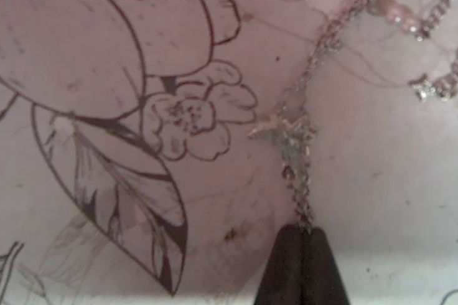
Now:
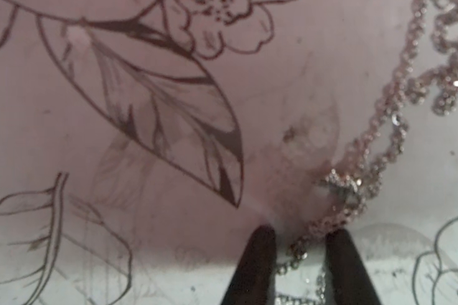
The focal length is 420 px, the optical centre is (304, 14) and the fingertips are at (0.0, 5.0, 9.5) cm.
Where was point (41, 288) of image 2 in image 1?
out of view
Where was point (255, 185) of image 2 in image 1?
[193, 277]
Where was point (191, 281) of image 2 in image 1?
out of view
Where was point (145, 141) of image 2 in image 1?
[102, 224]
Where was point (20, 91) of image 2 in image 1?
[0, 164]
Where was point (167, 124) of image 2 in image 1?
[124, 211]
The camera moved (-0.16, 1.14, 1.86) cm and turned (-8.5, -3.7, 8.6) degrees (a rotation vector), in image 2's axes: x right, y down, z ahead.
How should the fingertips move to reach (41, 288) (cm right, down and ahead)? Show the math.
Match in image 1: out of view, so can't triangulate
Depth by eye ≈ 10.2 cm
Right of the camera ≈ -6.4 cm
Down from the camera ≈ 6.3 cm
Offset = (right, down, depth) - fingertips = (-6.4, 6.3, 10.2) - (0.0, 5.0, 9.5) = (-6.4, 1.3, 0.7) cm
Between the fingers? no
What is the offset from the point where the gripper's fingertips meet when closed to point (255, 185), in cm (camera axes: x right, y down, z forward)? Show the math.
Match in image 1: (193, 277)
Lens distortion: small, but non-square pixels can throw off triangulation
Depth by eye ≈ 8.8 cm
Right of the camera ≈ -1.0 cm
Down from the camera ≈ 3.4 cm
Offset = (right, down, depth) - fingertips = (-1.0, 3.4, 8.8) - (0.0, 5.0, 9.5) = (-1.0, -1.6, -0.7) cm
Between the fingers? maybe
